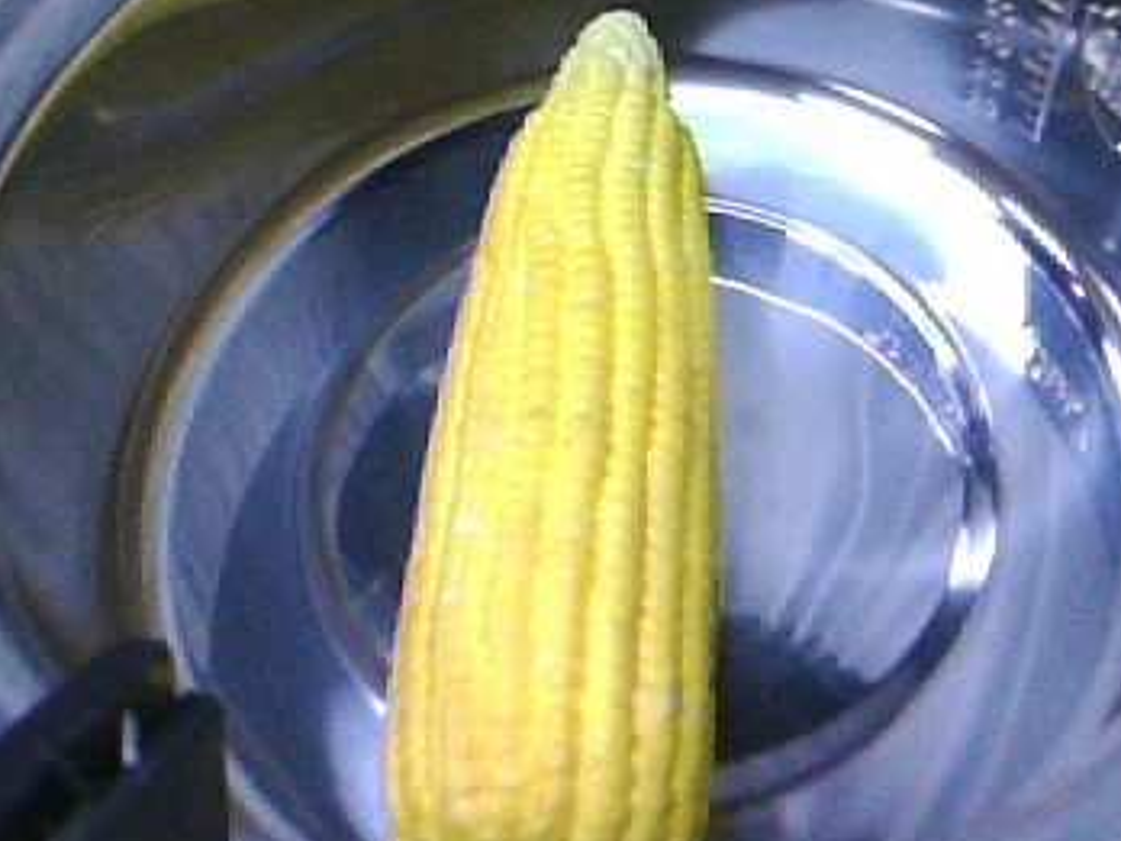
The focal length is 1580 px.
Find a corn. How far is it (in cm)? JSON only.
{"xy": [552, 662], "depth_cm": 21.3}
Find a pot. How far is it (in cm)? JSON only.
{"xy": [1090, 259], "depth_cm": 29.4}
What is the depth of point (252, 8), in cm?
29.1
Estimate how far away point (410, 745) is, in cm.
21.1
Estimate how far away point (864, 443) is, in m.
0.309
